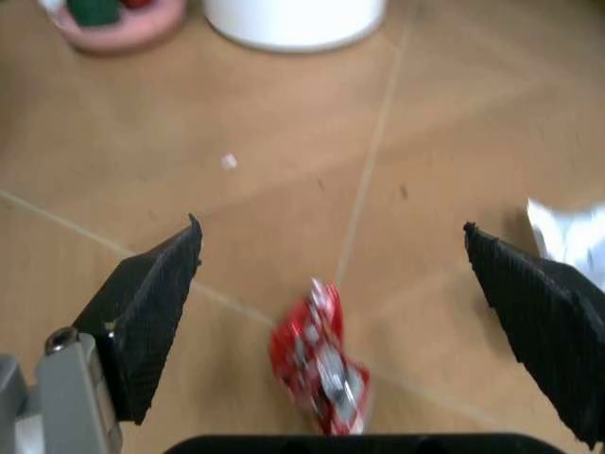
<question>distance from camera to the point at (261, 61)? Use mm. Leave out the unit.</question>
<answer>458</answer>
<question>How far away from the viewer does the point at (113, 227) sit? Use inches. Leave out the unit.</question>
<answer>12</answer>
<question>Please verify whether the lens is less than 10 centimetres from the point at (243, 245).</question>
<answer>No.</answer>
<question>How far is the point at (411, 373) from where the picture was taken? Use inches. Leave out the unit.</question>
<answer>9</answer>
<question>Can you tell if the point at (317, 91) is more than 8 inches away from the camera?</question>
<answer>Yes.</answer>
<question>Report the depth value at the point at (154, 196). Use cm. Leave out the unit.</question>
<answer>32</answer>
